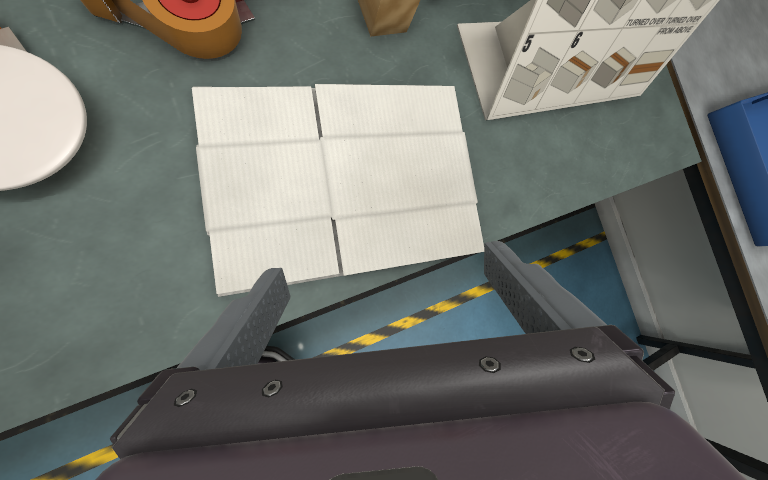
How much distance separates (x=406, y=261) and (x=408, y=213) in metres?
0.08

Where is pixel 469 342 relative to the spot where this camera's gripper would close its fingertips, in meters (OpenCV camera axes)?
(0.021, 0.009, -0.090)

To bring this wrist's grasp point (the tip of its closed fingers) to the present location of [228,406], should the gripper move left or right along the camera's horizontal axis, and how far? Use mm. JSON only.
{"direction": "left", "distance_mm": 35}

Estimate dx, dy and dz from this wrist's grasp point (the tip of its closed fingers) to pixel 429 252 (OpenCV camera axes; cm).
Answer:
(7.3, 0.3, 30.6)

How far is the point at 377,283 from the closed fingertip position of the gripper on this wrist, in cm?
29.6

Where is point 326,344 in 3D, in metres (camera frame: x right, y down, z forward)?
(-0.235, 0.427, 1.186)

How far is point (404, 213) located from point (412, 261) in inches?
3.06

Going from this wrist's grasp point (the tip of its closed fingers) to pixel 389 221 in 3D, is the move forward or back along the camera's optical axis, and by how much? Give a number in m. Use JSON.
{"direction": "forward", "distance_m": 0.294}

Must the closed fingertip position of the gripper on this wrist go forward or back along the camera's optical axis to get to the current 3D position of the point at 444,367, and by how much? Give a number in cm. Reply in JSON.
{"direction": "back", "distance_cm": 9.6}

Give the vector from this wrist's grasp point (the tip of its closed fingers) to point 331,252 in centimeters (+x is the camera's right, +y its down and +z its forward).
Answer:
(-7.8, 0.1, 26.5)

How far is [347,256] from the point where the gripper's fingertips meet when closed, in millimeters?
276

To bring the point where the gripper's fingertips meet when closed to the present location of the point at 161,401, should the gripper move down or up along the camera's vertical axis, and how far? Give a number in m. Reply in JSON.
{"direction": "down", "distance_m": 0.021}

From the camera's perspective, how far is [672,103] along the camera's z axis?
69.2cm

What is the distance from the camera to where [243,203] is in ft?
1.33

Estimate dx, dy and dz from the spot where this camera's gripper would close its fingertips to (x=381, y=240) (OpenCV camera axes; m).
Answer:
(-0.004, -0.016, 0.287)

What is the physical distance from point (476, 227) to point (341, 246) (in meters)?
0.23

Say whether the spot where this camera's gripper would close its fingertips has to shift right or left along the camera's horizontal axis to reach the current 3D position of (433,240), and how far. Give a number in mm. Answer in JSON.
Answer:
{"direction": "right", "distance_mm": 80}

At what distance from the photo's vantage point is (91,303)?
357 mm

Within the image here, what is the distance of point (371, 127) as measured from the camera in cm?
46.6

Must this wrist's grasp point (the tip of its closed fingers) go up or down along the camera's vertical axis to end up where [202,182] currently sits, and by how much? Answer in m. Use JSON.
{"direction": "up", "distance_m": 0.096}
